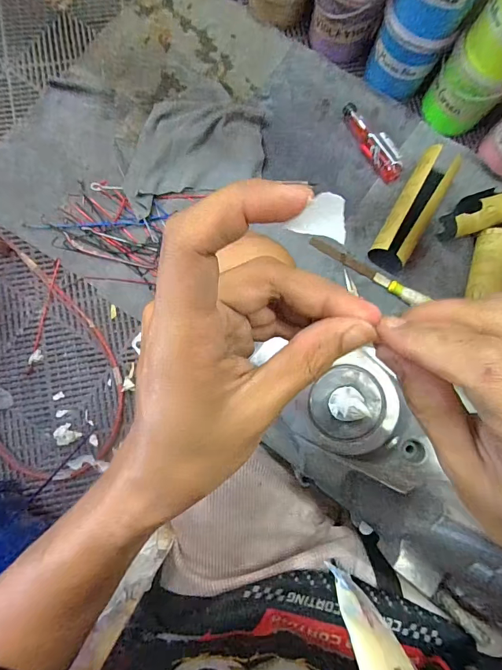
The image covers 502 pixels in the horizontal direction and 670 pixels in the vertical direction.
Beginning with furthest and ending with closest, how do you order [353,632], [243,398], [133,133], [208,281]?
[133,133] > [243,398] > [208,281] > [353,632]

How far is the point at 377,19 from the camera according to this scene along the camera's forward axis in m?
0.843

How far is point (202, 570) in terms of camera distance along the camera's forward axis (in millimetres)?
346

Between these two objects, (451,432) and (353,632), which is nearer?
(353,632)

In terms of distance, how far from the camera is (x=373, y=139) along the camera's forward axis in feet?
2.860

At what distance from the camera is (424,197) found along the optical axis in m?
0.852

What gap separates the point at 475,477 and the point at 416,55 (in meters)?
0.949

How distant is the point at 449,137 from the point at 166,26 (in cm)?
72.0

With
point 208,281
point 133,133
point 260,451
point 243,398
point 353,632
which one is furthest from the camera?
point 133,133

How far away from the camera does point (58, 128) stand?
2.829 ft

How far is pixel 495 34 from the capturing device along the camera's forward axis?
70.2 centimetres

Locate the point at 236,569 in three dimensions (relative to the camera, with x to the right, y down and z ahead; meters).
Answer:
(-0.013, 0.210, 0.349)

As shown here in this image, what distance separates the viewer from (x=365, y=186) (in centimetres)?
89.8

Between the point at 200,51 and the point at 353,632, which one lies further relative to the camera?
the point at 200,51

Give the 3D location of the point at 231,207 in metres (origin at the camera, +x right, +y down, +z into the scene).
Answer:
(-0.006, -0.039, 0.120)

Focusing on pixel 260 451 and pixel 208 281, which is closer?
pixel 208 281

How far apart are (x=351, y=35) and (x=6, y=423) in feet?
3.671

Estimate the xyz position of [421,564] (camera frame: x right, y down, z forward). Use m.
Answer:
(0.135, 0.181, 0.307)

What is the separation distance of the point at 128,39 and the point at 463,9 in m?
0.701

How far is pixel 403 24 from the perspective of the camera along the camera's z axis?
30.80 inches

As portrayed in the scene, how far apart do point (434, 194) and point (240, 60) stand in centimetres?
55.8

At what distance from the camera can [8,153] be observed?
849mm

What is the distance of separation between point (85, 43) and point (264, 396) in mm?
1071
